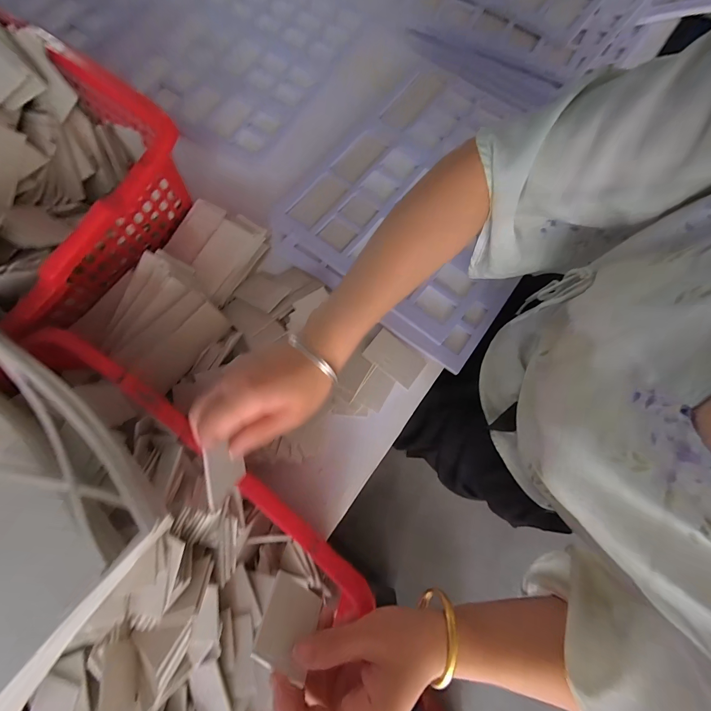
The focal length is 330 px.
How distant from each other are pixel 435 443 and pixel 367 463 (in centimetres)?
12.2

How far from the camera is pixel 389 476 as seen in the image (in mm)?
1222

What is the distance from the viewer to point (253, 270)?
0.56m

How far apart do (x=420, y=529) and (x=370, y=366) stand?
1.00 metres

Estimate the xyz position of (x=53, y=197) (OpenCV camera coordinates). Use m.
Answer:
(-0.429, -0.224, 0.471)

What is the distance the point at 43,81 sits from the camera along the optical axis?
435mm

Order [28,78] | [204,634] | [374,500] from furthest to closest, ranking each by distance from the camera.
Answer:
[374,500]
[28,78]
[204,634]

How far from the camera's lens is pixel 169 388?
0.47m

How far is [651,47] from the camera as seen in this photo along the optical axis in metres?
0.65

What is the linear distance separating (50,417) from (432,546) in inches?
49.42

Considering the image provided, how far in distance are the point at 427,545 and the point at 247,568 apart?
1.07 m

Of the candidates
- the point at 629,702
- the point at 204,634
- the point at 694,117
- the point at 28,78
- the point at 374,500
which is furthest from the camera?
the point at 374,500

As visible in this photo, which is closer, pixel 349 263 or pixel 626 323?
pixel 626 323

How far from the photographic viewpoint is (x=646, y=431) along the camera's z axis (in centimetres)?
21.4

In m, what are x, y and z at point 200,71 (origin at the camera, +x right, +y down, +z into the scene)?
(-0.298, -0.545, 0.636)

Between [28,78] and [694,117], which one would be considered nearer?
[694,117]

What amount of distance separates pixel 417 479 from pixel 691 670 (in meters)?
1.07

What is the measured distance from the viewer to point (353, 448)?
0.49m

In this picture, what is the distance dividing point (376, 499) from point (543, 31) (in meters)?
1.28

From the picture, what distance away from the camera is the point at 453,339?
1.636 feet

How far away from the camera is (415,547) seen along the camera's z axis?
1.21 m

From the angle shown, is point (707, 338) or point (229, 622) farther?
point (229, 622)

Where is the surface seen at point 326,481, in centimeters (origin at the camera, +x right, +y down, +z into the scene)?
(-4.1, 18.1, 47.7)
